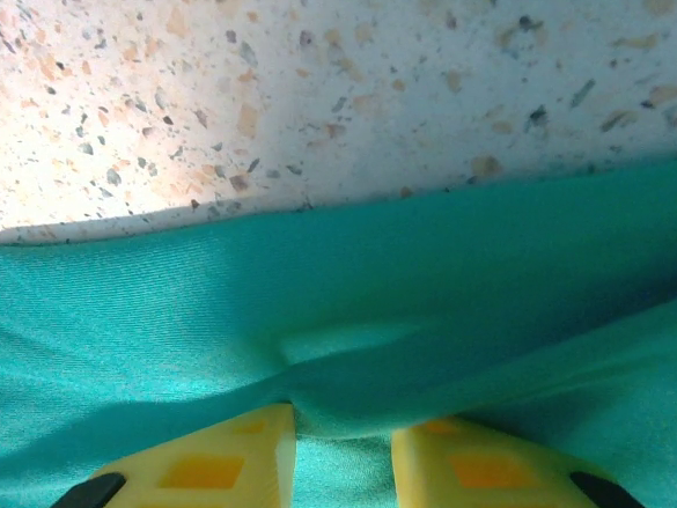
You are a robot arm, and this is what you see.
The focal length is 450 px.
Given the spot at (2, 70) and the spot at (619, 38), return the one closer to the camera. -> The spot at (619, 38)
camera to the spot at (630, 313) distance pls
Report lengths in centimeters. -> 6.3 cm
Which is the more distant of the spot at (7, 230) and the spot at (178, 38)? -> The spot at (7, 230)
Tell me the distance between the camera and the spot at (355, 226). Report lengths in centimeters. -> 6.9 cm
